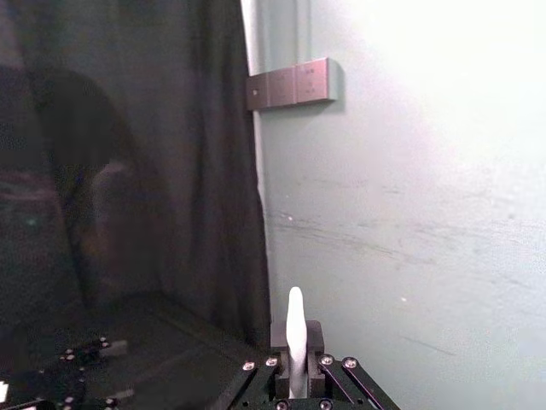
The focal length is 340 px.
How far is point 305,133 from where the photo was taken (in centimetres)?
84.7

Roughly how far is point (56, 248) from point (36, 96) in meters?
0.341

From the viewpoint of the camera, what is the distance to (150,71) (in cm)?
82.6

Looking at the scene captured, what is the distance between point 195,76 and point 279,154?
0.299 metres

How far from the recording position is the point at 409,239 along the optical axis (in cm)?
70.8

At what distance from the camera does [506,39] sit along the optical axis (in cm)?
53.9

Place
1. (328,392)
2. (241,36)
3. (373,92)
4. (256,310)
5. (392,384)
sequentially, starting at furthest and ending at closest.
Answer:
1. (256,310)
2. (241,36)
3. (392,384)
4. (373,92)
5. (328,392)

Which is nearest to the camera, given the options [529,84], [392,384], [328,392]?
[328,392]

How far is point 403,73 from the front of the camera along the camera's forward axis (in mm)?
659

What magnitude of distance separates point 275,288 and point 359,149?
501 millimetres

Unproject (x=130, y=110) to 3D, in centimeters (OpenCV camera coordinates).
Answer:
(-34.9, -23.3, 82.2)

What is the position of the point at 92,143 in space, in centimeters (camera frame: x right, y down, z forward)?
(-42.6, -14.8, 79.0)

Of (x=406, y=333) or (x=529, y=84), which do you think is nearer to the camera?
(x=529, y=84)

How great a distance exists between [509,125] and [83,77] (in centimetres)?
86.5

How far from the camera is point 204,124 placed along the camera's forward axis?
2.963 feet

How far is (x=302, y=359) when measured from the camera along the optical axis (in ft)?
0.454

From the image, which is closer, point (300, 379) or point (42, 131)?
point (300, 379)

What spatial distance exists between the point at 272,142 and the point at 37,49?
1.858 feet

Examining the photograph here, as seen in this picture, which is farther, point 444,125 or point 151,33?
point 151,33

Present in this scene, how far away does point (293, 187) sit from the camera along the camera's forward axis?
90.6cm

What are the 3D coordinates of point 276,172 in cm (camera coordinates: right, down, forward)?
(1.2, -9.1, 94.0)

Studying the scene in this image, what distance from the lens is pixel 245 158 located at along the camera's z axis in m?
0.940

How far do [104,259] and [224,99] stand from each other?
1.716ft
